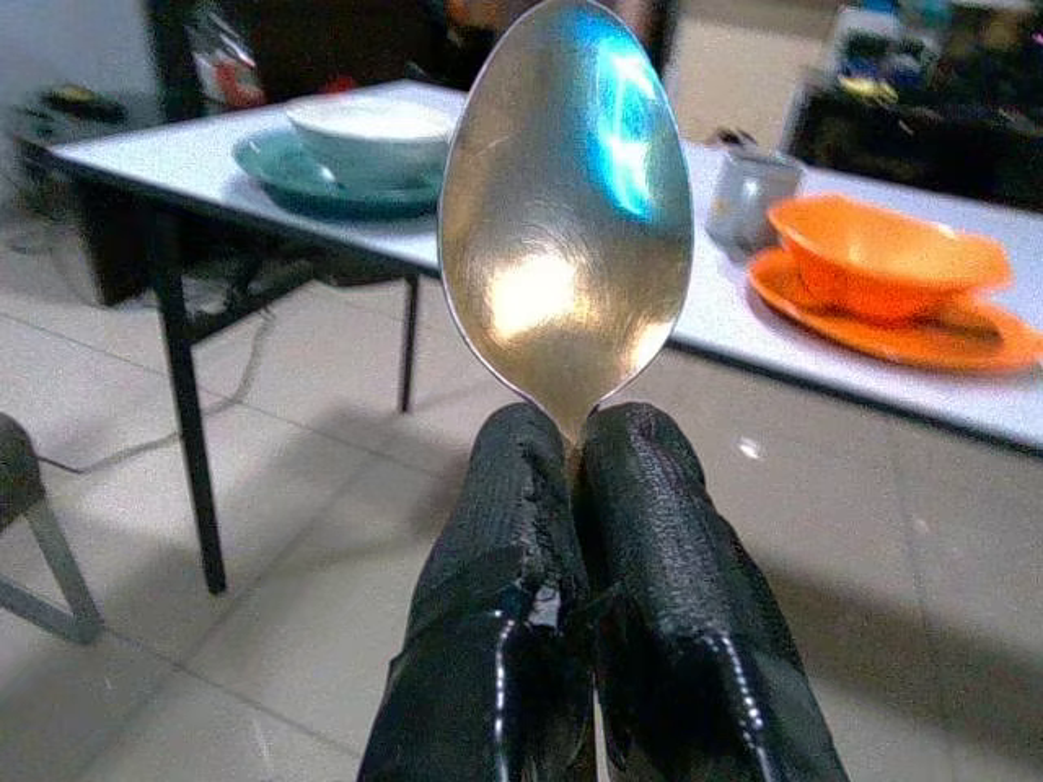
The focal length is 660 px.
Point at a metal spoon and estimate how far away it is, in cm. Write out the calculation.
Pixel: (566, 204)
Opposite edges: (440, 222), (691, 222)
Size in the image = 691 - 440 = 251 px
Actual size ≈ 4.6 cm
Distance = focal length · actual size / size in the image = 660 · 4.6 / 251 = 12.1 cm
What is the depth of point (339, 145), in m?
0.533
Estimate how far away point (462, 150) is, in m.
0.113
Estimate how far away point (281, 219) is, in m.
0.531
